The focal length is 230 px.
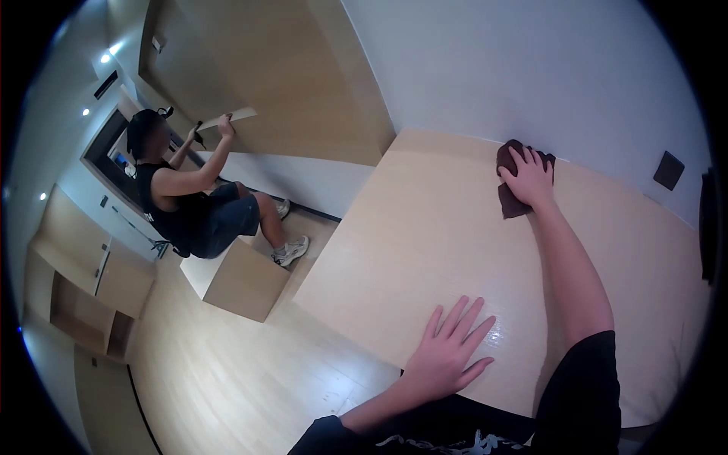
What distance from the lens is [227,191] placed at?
1.186 m

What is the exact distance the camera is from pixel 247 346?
1.120 meters

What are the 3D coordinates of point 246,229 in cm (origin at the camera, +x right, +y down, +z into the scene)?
(-56.8, 1.4, 104.5)

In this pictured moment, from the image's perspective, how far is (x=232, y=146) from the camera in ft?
3.593

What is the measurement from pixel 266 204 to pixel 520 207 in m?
1.059

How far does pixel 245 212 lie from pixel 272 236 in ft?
0.679

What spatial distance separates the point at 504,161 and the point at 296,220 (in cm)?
142.9

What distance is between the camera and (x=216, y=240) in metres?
0.959

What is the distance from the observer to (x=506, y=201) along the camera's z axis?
1.174 ft

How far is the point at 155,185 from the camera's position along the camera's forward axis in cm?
64.8

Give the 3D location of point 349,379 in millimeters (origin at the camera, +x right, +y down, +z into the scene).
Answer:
(-60, 719, 927)

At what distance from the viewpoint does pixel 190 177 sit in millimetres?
713

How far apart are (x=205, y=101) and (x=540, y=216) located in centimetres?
182.9

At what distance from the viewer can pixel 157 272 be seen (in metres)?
1.752

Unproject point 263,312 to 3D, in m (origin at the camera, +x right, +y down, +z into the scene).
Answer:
(-0.586, 0.515, 1.234)

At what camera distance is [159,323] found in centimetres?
125.8
